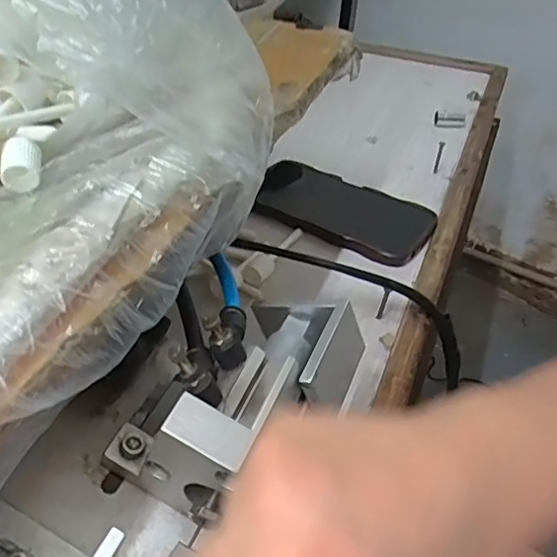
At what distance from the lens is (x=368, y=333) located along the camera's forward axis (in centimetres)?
41.9

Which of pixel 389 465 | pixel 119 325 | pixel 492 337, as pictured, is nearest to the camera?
pixel 389 465

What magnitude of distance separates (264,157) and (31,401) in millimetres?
165

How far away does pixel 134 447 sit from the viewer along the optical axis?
266 millimetres

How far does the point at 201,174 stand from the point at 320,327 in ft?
0.353

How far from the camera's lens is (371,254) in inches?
18.95

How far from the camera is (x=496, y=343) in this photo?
142.7 centimetres

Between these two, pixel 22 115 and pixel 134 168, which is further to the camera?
pixel 22 115

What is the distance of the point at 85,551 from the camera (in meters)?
0.248

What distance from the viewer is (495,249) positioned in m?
1.539

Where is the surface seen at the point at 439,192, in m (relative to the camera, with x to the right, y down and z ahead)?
(0.157, -0.084, 0.565)

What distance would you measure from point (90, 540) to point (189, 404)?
0.083m

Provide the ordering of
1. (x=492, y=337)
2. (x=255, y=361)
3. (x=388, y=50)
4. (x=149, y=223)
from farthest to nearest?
1. (x=492, y=337)
2. (x=388, y=50)
3. (x=255, y=361)
4. (x=149, y=223)

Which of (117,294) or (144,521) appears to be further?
(144,521)

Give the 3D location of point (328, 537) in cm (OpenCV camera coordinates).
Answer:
(1.3, 6.5, 14.2)

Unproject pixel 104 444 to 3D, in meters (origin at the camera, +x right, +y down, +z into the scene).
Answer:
(-0.087, 0.083, 0.279)

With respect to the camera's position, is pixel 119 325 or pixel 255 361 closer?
pixel 119 325

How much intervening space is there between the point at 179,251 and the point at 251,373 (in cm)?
6.6

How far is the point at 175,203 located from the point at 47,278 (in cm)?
6.7

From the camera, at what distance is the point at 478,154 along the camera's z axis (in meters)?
0.609

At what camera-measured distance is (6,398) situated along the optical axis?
6.97 inches

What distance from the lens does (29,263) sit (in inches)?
8.35

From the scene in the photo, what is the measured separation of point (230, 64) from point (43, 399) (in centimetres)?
17.5
